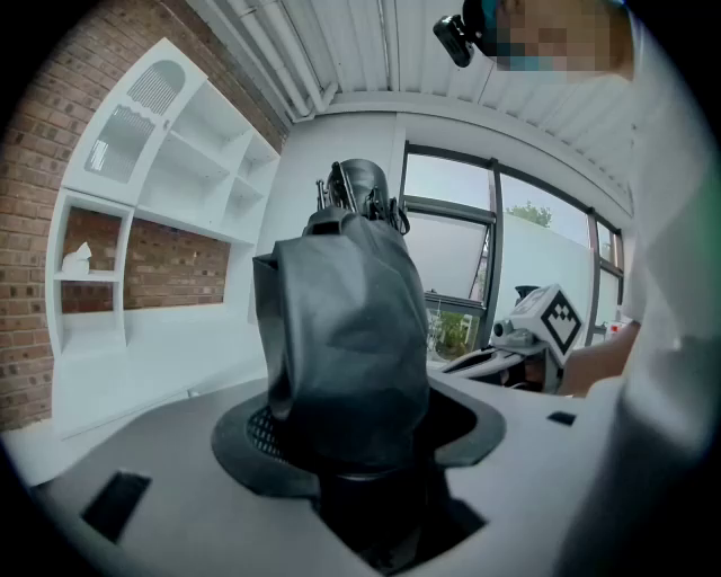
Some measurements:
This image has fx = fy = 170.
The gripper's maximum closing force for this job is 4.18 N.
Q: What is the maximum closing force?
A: The maximum closing force is 4.18 N.
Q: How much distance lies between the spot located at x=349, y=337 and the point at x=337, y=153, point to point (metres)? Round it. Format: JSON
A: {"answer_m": 1.7}
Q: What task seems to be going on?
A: Handling a black bag-like item with a gripper
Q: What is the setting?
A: A bright room with brick walls and large windows
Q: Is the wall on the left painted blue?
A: No, the wall on the left is brick.
